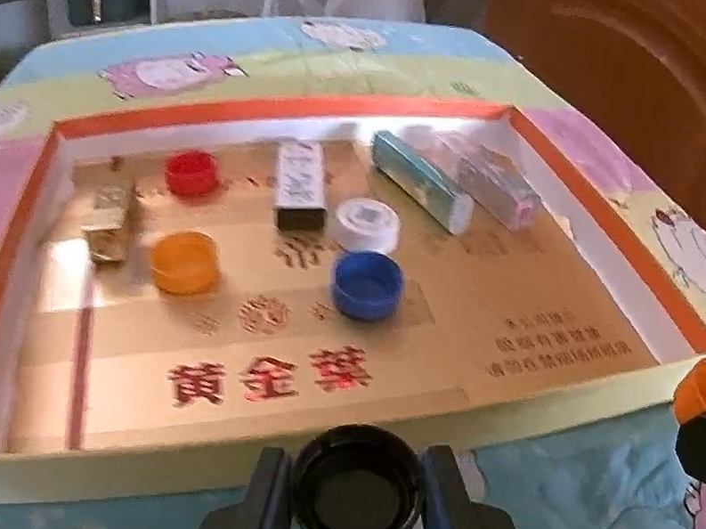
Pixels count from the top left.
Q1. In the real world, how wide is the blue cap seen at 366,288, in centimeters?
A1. About 3 cm.

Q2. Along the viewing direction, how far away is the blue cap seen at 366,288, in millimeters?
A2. About 236 mm.

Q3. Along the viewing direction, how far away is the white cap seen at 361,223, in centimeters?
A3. About 25 cm.

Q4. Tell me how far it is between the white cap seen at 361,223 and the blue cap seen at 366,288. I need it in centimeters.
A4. About 4 cm.

